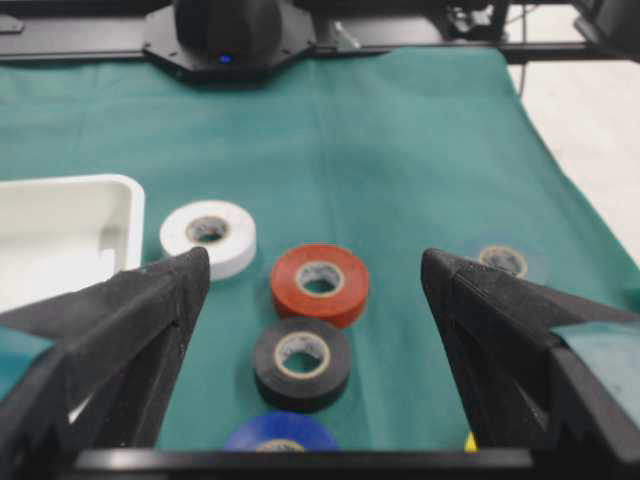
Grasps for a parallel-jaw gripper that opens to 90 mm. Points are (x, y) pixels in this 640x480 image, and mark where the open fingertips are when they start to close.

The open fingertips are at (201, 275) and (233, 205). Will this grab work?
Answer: Yes

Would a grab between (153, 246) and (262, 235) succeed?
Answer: No

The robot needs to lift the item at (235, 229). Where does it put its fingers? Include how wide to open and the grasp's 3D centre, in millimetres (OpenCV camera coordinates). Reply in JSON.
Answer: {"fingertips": [[188, 273], [281, 233]], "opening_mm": 87, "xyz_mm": [-61, 14, 521]}

